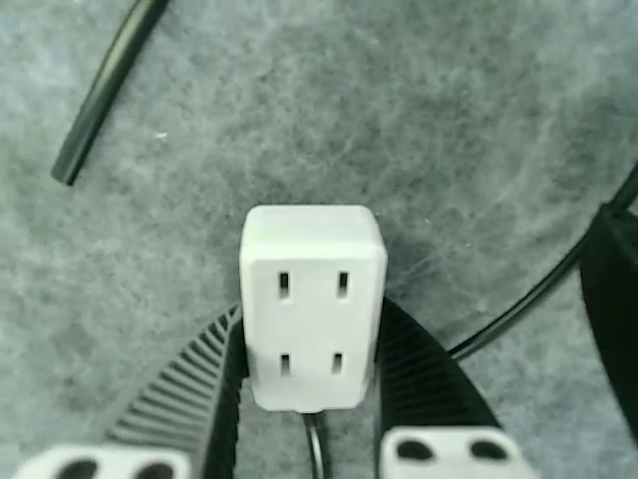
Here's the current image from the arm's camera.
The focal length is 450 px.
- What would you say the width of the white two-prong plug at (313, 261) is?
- 2.9 centimetres
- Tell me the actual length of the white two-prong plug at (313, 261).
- 5.0 centimetres
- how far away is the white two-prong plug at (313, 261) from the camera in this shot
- 8.9 centimetres
